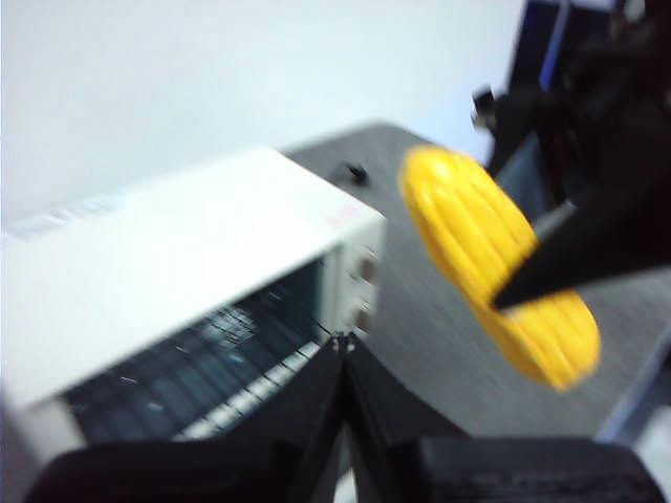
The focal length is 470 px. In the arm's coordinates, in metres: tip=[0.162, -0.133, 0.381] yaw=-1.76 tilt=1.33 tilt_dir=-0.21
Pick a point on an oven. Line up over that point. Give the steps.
Oven: pixel (178, 252)
Spot straight below the gripper: below the image
Error right in the image ~ -0.139 m
Error up in the image ~ 0.272 m
Image right, in the arm's axes = (cos(yaw), sin(yaw)) = (cos(-1.76), sin(-1.76)) = (-0.188, -0.982)
Image up, in the arm's axes = (-sin(yaw), cos(yaw)) = (0.982, -0.188)
Move = error right * image right + error up * image up = -0.139 * (-0.188, -0.982) + 0.272 * (0.982, -0.188) = (0.293, 0.085) m
Target = tip + move = (0.162, -0.133) + (0.293, 0.085) = (0.455, -0.048) m
Length of the move = sqrt(0.293**2 + 0.085**2) = 0.305 m
Lined up before moving (within 0.02 m)? 0.305 >= 0.02, so no
